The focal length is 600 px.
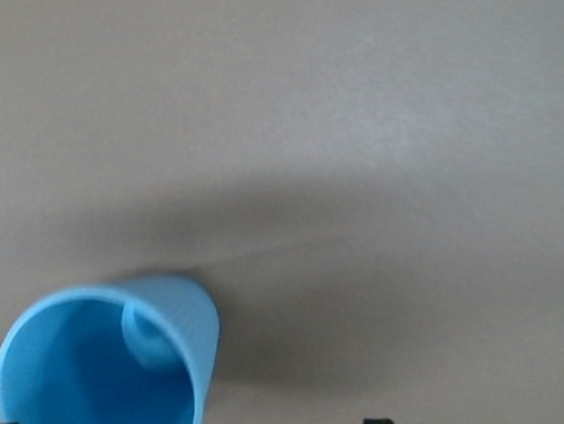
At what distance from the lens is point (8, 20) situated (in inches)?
12.54

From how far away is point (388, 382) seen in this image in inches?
12.56

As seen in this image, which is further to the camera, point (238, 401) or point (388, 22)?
point (238, 401)

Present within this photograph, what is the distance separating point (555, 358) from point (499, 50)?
0.513 feet

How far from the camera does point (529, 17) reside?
0.983ft

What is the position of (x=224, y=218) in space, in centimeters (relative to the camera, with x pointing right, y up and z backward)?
(-3.1, -0.4, -31.9)

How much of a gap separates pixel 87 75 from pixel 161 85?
4.2 centimetres

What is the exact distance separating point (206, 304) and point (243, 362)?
0.137ft

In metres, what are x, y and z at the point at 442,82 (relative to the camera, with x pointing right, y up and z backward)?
(0.079, 0.064, -0.305)

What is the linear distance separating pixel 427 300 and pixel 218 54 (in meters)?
0.167

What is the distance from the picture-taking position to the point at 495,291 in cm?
31.1

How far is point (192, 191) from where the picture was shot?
319 millimetres

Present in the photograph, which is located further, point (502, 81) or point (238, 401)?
point (238, 401)

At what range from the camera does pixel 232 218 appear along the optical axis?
0.319 m

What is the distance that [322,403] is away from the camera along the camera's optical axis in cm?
32.3

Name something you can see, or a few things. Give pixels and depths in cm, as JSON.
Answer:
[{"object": "cup", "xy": [105, 407], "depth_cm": 27.8}]

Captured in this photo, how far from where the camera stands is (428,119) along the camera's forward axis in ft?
1.007
